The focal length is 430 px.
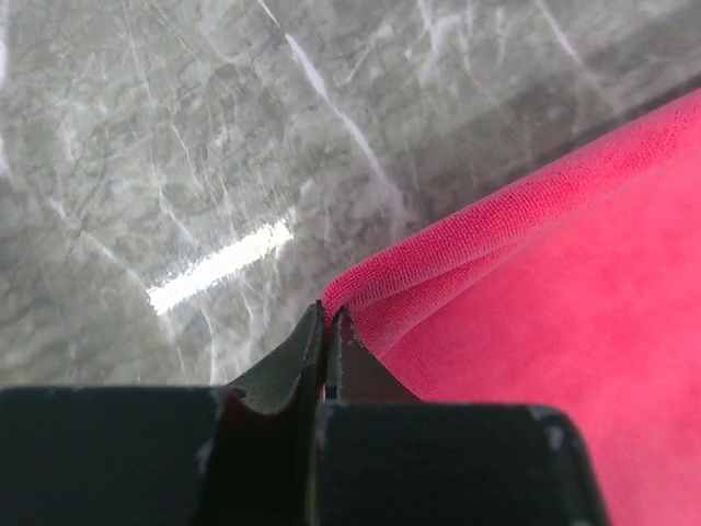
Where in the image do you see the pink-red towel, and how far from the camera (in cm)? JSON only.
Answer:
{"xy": [548, 330], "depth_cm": 21.2}

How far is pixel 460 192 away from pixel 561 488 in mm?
189

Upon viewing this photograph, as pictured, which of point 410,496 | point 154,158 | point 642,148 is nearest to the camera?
point 410,496

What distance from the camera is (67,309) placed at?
19.8cm

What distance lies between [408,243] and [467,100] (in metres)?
0.092

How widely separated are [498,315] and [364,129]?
0.110 metres

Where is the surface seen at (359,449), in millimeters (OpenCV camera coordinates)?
(1, 13, 31)

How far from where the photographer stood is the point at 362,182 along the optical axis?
0.203 metres

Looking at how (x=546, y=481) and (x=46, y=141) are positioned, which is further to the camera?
(x=46, y=141)

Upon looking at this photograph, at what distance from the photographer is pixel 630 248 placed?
0.209m

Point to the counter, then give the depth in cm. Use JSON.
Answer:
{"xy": [165, 164], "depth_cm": 19.6}

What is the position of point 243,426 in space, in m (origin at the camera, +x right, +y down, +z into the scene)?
(-0.010, 0.016, 0.043)

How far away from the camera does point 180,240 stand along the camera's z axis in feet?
0.654

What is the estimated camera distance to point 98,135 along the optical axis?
19.2 cm

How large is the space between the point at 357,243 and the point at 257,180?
0.181 feet

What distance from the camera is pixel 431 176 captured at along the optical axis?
205 millimetres

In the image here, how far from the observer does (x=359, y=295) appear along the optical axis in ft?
0.481

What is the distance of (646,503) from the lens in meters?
0.224
